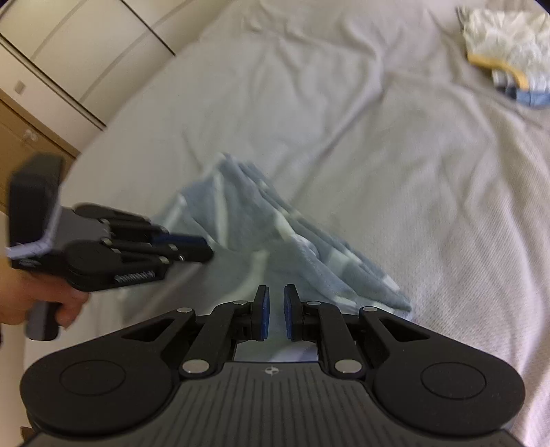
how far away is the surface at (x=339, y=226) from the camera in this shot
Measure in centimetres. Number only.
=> 19.6
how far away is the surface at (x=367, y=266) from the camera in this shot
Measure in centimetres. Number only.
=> 16.5
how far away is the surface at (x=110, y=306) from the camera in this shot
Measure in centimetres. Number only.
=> 31.2
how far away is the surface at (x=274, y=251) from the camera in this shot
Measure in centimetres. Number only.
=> 19.5
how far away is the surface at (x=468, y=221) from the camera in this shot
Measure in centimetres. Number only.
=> 14.5
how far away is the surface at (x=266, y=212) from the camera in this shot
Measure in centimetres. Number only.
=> 23.4
